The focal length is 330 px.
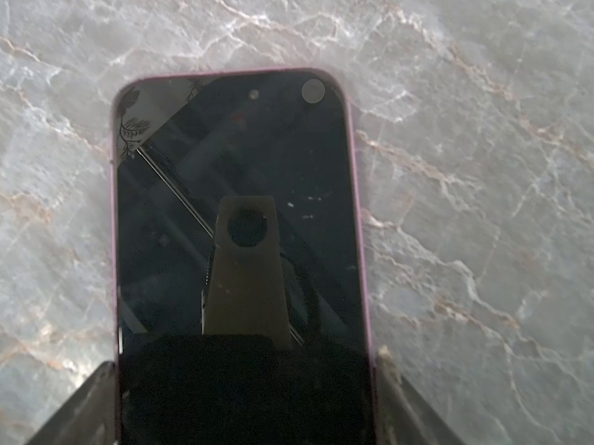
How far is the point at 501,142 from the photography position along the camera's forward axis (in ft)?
0.39

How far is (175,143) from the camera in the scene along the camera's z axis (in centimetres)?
9.4

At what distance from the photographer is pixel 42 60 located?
94mm

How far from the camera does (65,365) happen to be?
0.09 meters

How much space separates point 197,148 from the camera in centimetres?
9.4

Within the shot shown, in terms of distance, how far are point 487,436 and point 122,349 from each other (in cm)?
10.9

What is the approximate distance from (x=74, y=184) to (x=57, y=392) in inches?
2.32

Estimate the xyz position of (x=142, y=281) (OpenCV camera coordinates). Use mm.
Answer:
(-44, 16, 91)

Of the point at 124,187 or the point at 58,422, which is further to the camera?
the point at 124,187

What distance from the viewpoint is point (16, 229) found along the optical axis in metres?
0.09

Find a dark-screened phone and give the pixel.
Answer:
(239, 218)

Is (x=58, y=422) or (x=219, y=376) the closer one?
(x=58, y=422)

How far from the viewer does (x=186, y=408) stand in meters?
0.09

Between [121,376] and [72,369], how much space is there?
0.059 feet

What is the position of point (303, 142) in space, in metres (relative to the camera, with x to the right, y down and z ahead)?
(0.002, -0.023, 0.099)

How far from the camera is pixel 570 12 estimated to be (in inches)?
4.90

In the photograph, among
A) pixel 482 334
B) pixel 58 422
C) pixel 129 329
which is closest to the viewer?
pixel 58 422

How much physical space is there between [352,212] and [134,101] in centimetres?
7.3
